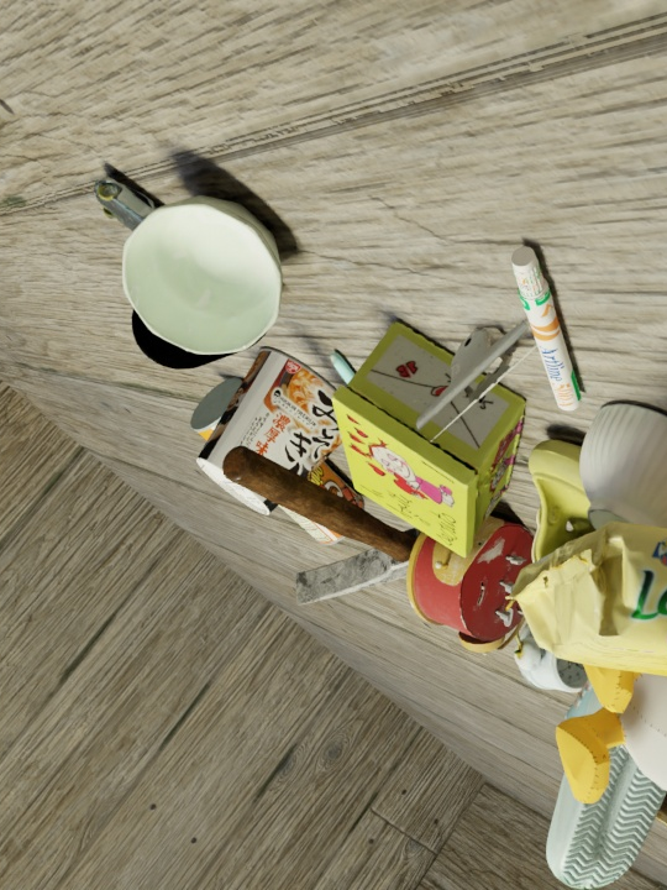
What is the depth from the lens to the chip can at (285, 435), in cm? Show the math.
Edges: (197, 404), (360, 506)
Real size across the line of sight ≈ 21.8 cm
Apparent size = √((360 - 197)² + (506 - 404)²) = 192 px
Focal length ≈ 1130 px
Depth = focal length × real size / apparent size = 1130 × 21.8 / 192 = 128.3 cm
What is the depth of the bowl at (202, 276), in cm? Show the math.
Edges: (122, 278), (282, 278)
Real size across the line of sight ≈ 11.7 cm
Apparent size = 282 - 122 = 160 px
Depth = focal length × real size / apparent size = 1130 × 11.7 / 160 = 82.6 cm
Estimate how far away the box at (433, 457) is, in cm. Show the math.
Edges: (339, 386), (506, 490)
Real size across the line of sight ≈ 15.4 cm
Apparent size = √((506 - 339)² + (490 - 386)²) = 197 px
Depth = focal length × real size / apparent size = 1130 × 15.4 / 197 = 88.3 cm
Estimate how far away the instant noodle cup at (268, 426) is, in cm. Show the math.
Edges: (312, 370), (236, 499)
Real size across the line of sight ≈ 14.4 cm
Apparent size = √((312 - 236)² + (499 - 370)²) = 150 px
Depth = focal length × real size / apparent size = 1130 × 14.4 / 150 = 108.5 cm
